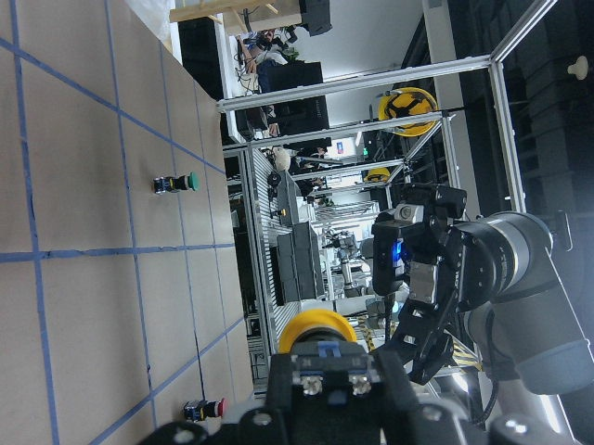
Prompt: What depth does the camera see point [194, 197] at (centimetres)?
Response: 107.9

Prompt: What depth would a depth sensor at the camera report for point [475, 64] (centimetres)?
Response: 135.8

Prompt: Need to know if point [261, 288] is further from the camera than point [229, 386].
Response: Yep.

Prompt: what depth is point [268, 222] at
I need it in centimetres.
Response: 224.7

Prompt: Between point [12, 389] and point [194, 425], what's closest to the camera?
Response: point [194, 425]

